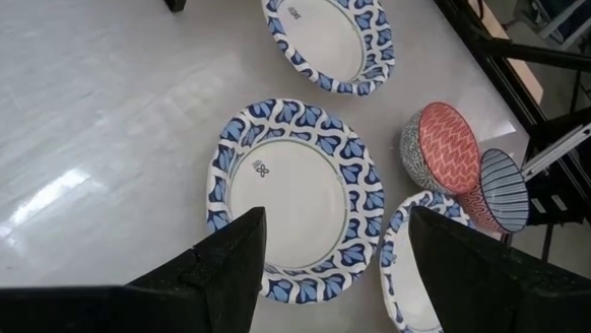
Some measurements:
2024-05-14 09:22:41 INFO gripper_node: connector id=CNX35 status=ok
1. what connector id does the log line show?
CNX35
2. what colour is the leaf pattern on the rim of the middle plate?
blue
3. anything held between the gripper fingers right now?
no, doesn't look like it's holding anything
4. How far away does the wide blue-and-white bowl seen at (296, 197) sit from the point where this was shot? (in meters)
Roughly 0.341 m.
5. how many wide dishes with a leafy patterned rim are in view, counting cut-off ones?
three
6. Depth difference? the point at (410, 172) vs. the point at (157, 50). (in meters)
Roughly 0.095 m.
